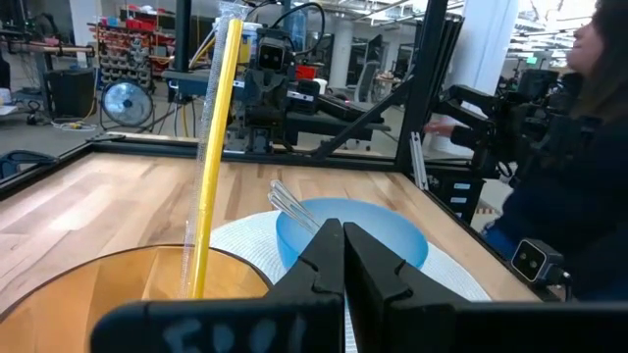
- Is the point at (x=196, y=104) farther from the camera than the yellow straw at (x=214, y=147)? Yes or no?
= Yes.
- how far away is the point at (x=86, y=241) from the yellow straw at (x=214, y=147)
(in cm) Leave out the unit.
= 36.7
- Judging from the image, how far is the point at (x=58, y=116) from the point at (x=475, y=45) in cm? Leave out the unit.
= 504.6
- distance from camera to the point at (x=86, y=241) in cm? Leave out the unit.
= 40.0
